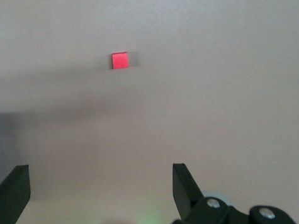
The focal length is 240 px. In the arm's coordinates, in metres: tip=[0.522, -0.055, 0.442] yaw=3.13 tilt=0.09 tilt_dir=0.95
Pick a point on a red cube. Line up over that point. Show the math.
Red cube: at (120, 60)
Going straight down, the gripper lands at: (120, 70)
Error right in the picture ≈ 0.000 m
Error up in the picture ≈ 0.027 m
Picture right, in the arm's axes = (cos(yaw), sin(yaw)) = (cos(3.13), sin(3.13)) = (-1.000, 0.012)
Picture up, in the arm's axes = (-sin(yaw), cos(yaw)) = (-0.012, -1.000)
Move = error right * picture right + error up * picture up = 0.000 * (-1.000, 0.012) + 0.027 * (-0.012, -1.000) = (0.000, -0.027) m
Target = tip + move = (0.522, -0.055) + (0.000, -0.027) = (0.522, -0.082) m
Length of the move = sqrt(0.000^2 + (-0.027)^2) = 0.027 m
Lined up to begin with (within 0.02 m)? 0.027 >= 0.02, so no
